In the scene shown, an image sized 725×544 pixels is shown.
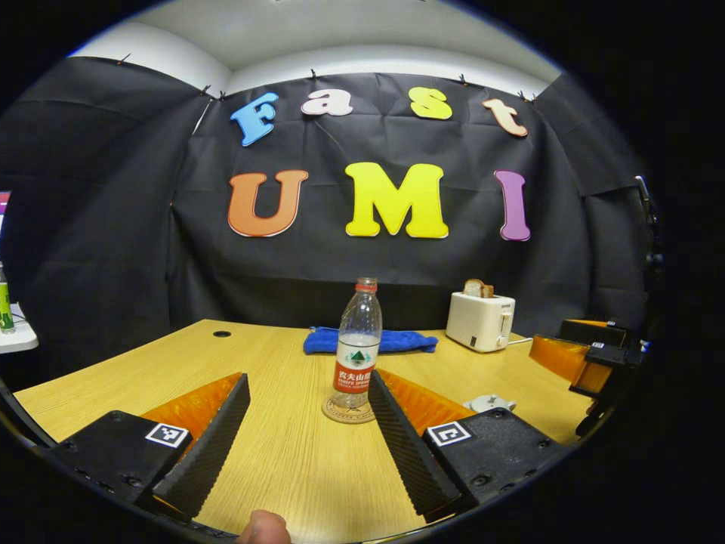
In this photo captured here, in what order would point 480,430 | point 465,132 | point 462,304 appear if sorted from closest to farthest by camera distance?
point 480,430 < point 462,304 < point 465,132

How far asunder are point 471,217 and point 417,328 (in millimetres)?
459

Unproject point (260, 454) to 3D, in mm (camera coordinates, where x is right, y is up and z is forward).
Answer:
(-92, -217, 164)

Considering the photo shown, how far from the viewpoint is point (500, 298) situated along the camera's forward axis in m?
0.579

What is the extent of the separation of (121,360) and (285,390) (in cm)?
33.4

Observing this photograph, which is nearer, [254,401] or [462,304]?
[254,401]

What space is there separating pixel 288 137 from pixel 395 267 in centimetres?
68.9

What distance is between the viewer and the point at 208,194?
2.342 feet

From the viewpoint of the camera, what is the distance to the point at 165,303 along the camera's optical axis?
2.069 feet

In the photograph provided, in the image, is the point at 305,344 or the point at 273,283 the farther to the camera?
the point at 273,283

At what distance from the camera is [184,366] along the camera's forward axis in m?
0.312

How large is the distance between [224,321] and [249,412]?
22.13 inches

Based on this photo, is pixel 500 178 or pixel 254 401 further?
pixel 500 178

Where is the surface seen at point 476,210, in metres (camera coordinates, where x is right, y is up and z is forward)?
(0.407, 0.239, 0.757)

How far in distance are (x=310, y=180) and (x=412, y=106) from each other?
59.2 centimetres

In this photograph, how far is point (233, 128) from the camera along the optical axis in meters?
0.769

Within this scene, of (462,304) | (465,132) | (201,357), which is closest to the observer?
(201,357)

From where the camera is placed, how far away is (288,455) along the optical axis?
17.4cm

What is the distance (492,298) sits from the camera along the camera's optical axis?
0.553 meters

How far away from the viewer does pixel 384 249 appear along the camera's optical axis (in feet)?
2.406

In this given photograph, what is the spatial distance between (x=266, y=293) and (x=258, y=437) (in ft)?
1.825

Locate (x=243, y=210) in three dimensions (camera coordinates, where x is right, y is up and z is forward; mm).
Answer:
(-395, 244, 724)

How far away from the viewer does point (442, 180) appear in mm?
759
